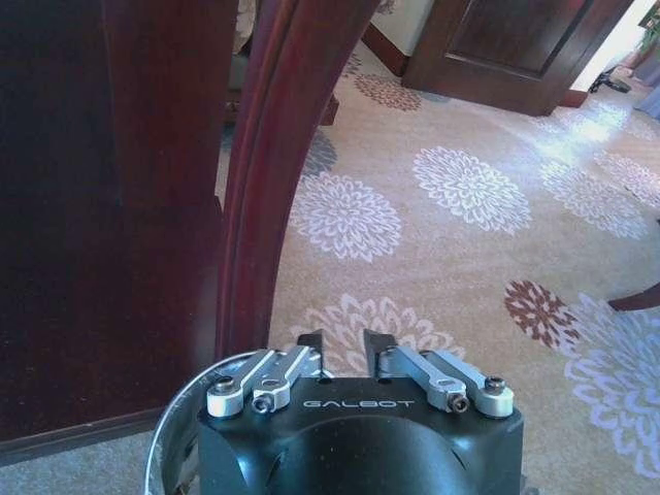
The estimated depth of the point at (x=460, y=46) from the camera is 1704 mm.
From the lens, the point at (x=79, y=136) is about 649 mm away.
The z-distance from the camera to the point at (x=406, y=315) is 884 mm.
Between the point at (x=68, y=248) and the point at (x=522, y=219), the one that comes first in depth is the point at (x=68, y=248).
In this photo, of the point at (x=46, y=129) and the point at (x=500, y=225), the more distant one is the point at (x=500, y=225).
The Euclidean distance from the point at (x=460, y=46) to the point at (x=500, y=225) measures 915 mm.
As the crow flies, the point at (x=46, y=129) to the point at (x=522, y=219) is 1274 mm.
